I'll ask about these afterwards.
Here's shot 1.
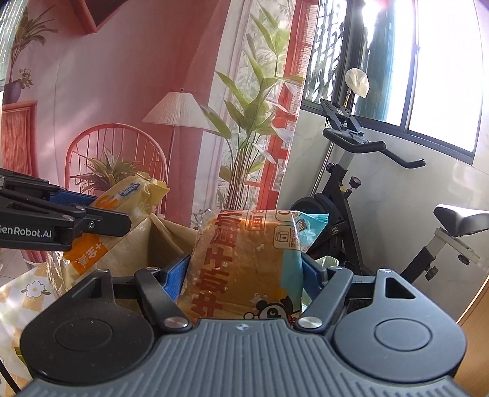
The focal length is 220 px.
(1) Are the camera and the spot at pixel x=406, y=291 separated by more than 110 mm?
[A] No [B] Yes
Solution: A
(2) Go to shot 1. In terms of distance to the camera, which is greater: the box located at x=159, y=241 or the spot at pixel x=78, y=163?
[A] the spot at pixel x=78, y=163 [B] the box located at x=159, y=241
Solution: A
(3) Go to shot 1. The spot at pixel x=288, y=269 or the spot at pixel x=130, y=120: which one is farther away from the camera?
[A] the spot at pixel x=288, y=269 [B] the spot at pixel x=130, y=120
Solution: B
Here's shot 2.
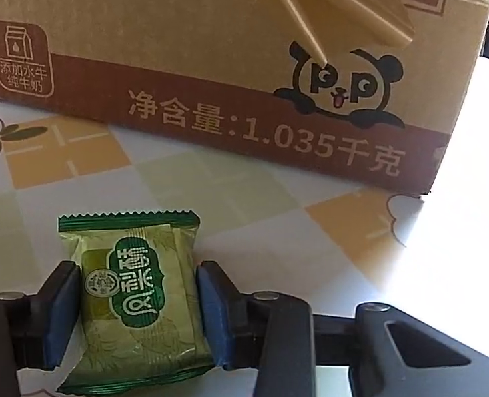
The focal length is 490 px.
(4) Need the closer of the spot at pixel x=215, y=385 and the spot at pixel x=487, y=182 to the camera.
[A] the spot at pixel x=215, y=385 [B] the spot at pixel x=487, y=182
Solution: A
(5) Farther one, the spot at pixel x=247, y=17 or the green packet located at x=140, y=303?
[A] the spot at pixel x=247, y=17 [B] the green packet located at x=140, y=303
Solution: A
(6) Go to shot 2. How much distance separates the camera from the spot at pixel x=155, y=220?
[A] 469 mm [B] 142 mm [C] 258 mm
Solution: B
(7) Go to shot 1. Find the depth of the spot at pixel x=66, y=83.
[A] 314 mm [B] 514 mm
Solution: B
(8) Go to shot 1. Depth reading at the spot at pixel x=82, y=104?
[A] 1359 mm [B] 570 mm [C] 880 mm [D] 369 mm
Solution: B
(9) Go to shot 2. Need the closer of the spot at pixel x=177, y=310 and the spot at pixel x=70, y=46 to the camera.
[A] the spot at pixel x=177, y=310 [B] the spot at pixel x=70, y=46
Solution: A
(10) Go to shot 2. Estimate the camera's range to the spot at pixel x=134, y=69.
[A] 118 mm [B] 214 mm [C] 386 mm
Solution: B
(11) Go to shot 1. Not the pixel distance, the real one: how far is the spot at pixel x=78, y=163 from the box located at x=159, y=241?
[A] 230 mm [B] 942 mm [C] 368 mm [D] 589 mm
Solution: D
